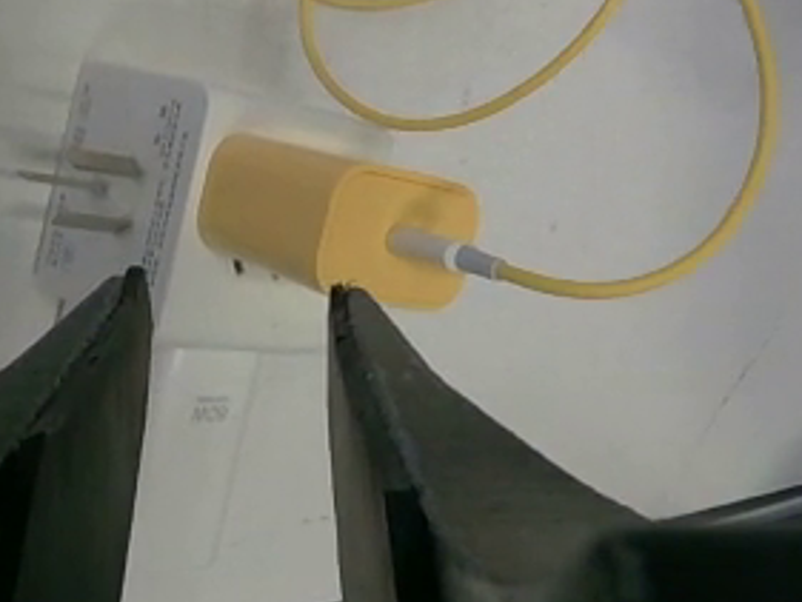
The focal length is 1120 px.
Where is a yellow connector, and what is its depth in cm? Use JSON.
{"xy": [315, 215], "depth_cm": 21.5}
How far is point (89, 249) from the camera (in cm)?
27.2
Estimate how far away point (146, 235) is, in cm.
25.2
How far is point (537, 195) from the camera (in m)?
0.411
